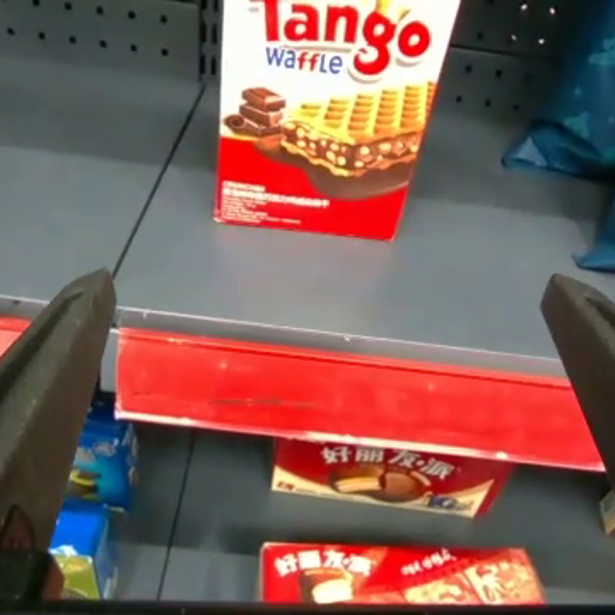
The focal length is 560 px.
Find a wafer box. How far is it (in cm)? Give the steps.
Pixel: (332, 62)
Edge pixels: (221, 110), (427, 120)
Apparent span = √((427 − 221)² + (120 − 110)²) = 206 px
True span ≈ 10.2 cm
Distance from the camera = focal length × true span / apparent span = 560 × 10.2 / 206 = 27.7 cm
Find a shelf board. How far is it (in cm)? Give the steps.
Pixel: (540, 520)
Edge pixels: (180, 516), (599, 520)
Apparent span = √((599 − 180)² + (520 − 516)²) = 419 px
True span ≈ 49.5 cm
Distance from the camera = focal length × true span / apparent span = 560 × 49.5 / 419 = 66.2 cm
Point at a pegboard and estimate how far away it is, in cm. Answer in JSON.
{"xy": [111, 33], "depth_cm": 45.2}
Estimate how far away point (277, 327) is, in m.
0.24
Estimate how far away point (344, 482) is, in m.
0.63
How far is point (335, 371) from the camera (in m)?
0.24
